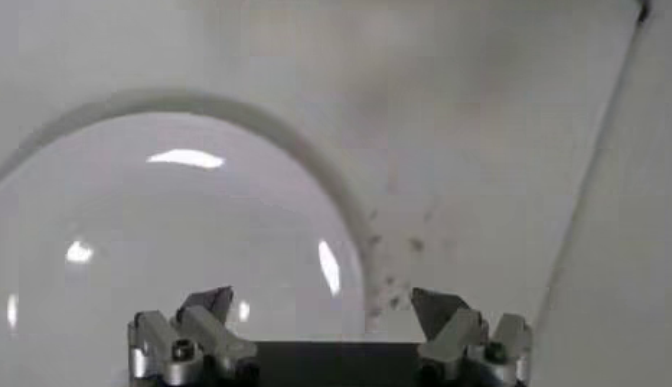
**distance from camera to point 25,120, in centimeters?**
34.3

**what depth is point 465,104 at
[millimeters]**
448

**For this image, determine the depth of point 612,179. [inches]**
18.3

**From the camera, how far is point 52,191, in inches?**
13.4

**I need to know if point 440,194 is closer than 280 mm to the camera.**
no

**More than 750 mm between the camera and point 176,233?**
no

